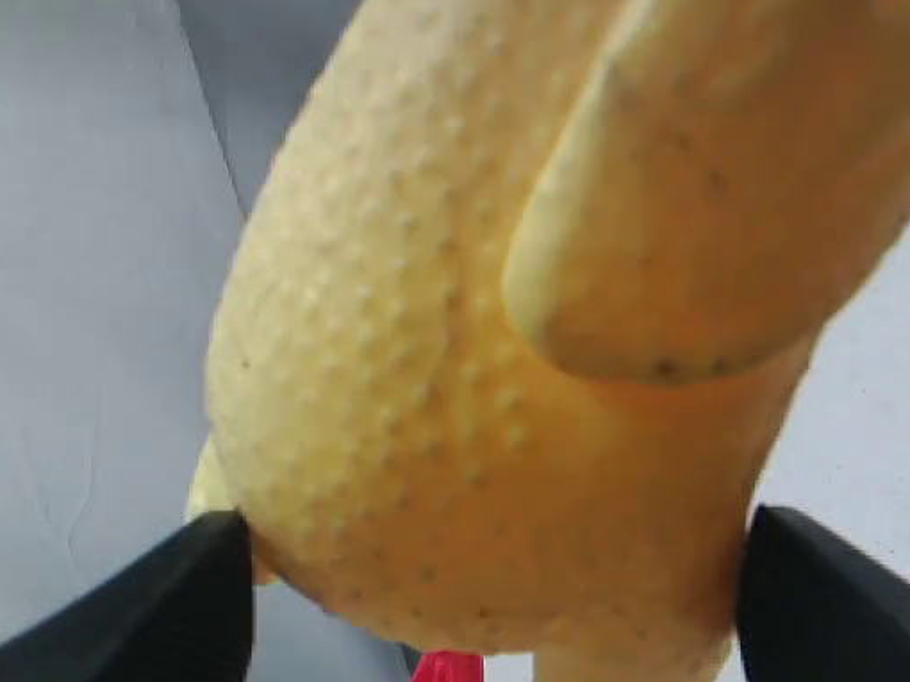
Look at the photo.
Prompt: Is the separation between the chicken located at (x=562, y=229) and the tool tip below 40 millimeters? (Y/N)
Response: N

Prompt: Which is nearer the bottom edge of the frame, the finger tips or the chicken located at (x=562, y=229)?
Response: the finger tips

